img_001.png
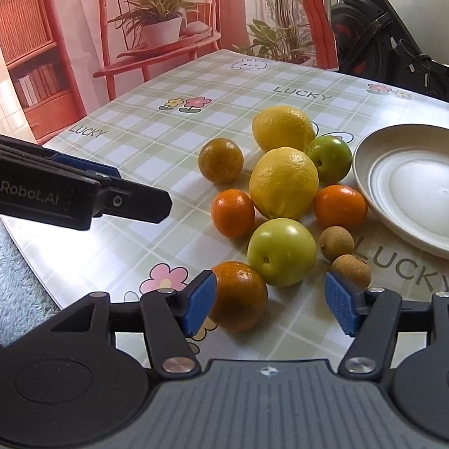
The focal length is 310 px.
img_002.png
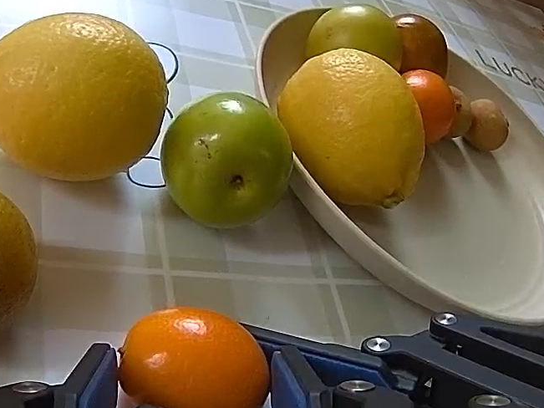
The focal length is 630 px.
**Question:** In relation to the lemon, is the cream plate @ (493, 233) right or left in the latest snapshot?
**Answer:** Right

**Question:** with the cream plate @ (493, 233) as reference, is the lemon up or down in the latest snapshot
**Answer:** Up

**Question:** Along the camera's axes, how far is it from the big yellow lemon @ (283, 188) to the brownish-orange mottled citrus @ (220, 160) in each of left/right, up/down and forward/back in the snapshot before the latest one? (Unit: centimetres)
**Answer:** Left by 5.3cm / up by 2.7cm / forward by 4.7cm

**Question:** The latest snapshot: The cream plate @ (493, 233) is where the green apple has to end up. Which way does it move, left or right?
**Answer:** Right

